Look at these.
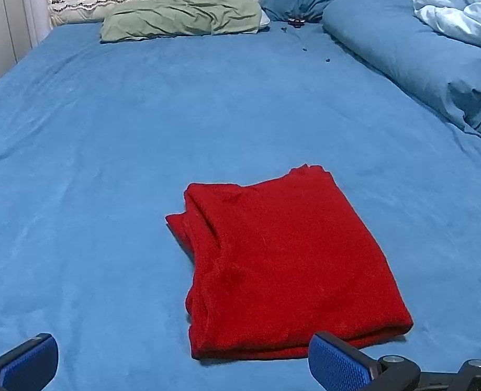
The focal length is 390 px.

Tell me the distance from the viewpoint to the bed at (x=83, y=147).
65.0 cm

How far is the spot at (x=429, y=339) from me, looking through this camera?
34.8 cm

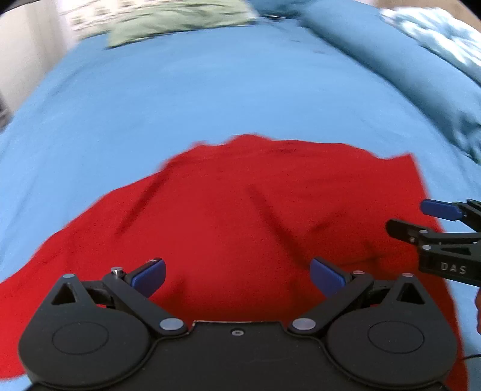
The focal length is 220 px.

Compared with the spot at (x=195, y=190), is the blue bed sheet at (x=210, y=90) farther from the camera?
yes

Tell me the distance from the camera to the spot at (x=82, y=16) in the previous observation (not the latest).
160.9 cm

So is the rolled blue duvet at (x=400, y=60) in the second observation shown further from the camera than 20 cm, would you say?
yes

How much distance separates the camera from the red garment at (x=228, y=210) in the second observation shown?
24.2 cm

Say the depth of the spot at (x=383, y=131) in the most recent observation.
35.0 cm

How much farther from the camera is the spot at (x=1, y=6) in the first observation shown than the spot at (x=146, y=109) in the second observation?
107.1 cm

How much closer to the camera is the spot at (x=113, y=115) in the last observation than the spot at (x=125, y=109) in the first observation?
44.0 cm

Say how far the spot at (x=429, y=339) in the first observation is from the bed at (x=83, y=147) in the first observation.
60.8 cm

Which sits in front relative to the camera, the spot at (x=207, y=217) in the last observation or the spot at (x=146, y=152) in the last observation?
the spot at (x=207, y=217) in the last observation

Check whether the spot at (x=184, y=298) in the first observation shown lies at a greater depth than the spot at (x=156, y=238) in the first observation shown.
no

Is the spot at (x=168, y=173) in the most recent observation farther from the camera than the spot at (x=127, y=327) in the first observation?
no

